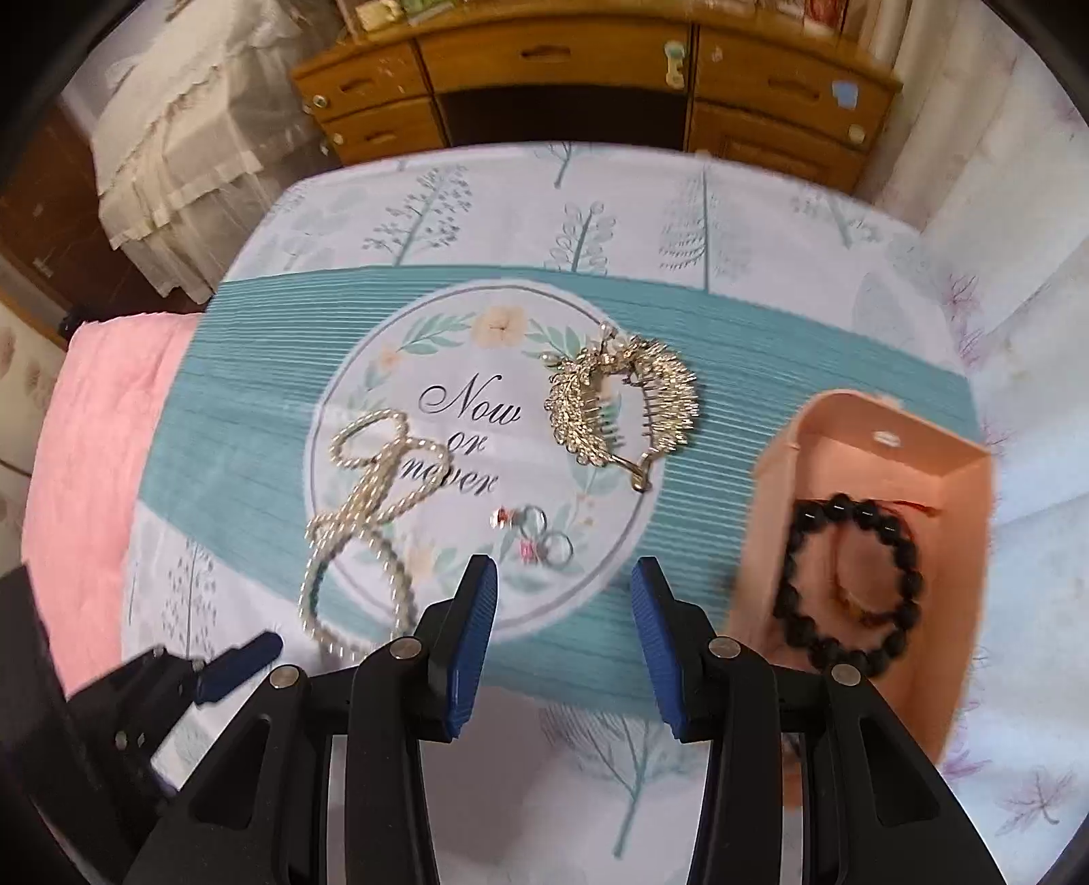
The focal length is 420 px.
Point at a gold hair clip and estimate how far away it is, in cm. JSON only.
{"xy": [648, 363], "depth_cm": 19.7}
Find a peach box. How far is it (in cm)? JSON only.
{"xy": [856, 444], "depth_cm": 18.1}
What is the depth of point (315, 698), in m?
0.062
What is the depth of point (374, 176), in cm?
30.1
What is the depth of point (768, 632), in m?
0.155
